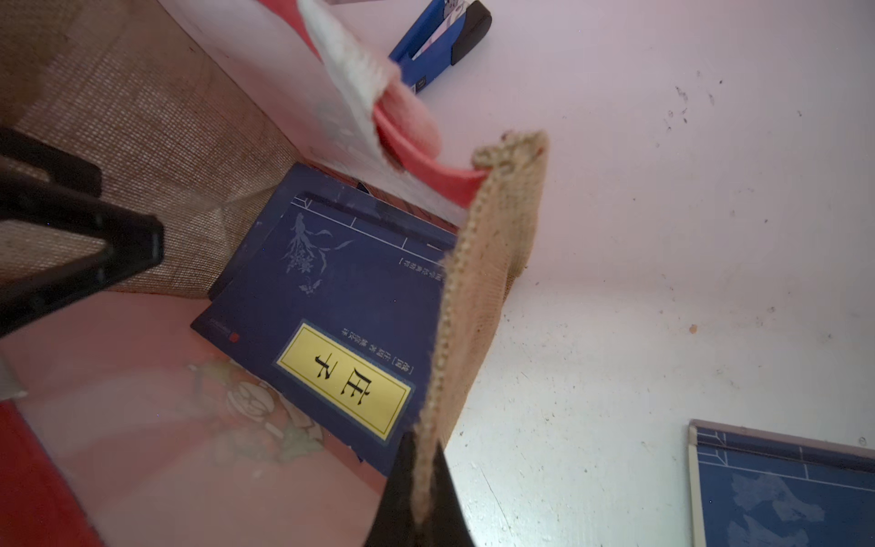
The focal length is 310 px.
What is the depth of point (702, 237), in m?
0.284
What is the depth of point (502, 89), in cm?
35.4
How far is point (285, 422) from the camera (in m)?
0.218
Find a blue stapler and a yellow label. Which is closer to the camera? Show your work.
Blue stapler: pixel (451, 27), depth ≈ 35.3 cm
Yellow label: pixel (369, 394), depth ≈ 20.0 cm
Depths: 20.0 < 35.3
Closer to the camera: yellow label
